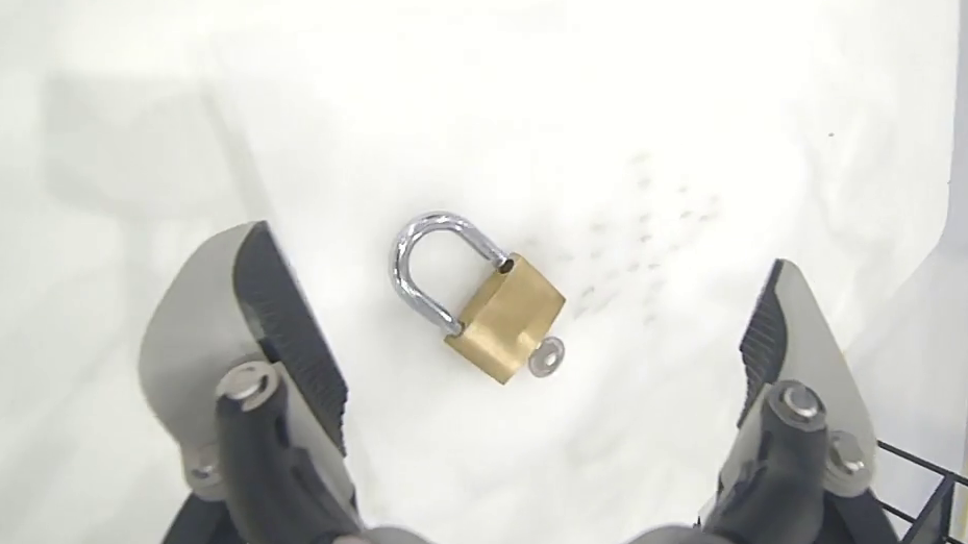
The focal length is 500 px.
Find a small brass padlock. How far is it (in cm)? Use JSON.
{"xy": [501, 330], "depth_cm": 20.3}
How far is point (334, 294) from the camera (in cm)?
17.5
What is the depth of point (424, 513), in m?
0.219
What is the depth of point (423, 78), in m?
0.176
